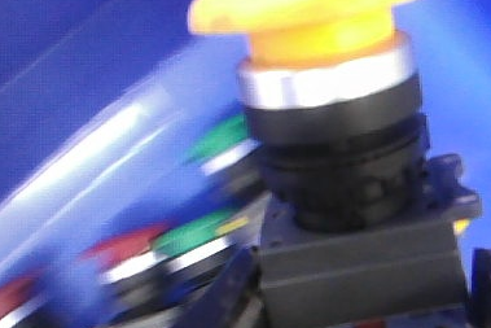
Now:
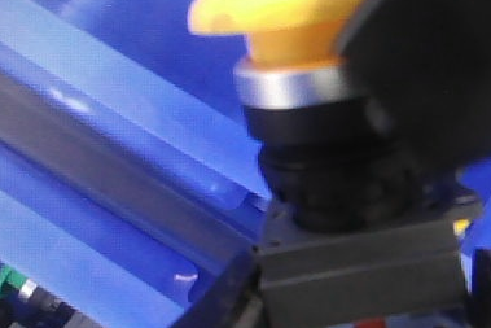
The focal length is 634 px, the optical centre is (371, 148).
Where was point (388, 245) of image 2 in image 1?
moved
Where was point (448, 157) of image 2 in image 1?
moved
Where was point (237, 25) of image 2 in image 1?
moved
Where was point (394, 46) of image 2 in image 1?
moved
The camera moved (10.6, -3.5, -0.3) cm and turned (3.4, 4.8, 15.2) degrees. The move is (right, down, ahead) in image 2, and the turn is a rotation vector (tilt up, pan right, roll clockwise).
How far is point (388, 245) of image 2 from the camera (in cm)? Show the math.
Same point in image 1: it moved, so can't triangulate
Depth ≈ 10.7 cm
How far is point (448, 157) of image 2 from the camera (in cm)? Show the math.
Same point in image 1: it moved, so can't triangulate
Depth ≈ 8.0 cm
